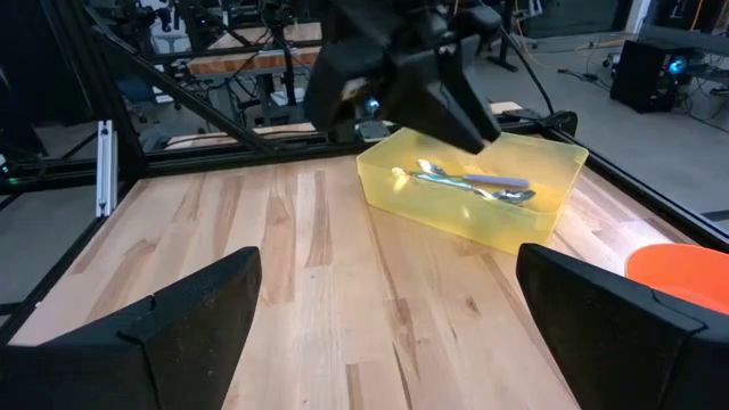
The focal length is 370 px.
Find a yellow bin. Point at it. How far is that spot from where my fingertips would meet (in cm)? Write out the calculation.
Where the fingertips would meet: at (400, 267), depth ≈ 10.9 cm
Yellow bin: at (502, 226), depth ≈ 40.3 cm
Ahead = object depth - fingertip depth = 40.3 - 10.9 = 29.4 cm
Right of the fingertips ≈ 14.0 cm
Down from the fingertips ≈ 0.5 cm
Total distance = √(ahead² + right² + down²) = √(29.4² + 14.0² + 0.5²) = 32.6 cm
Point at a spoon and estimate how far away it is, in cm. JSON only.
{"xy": [428, 166], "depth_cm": 56.5}
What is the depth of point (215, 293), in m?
0.080
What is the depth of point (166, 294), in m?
0.075
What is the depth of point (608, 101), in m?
3.236
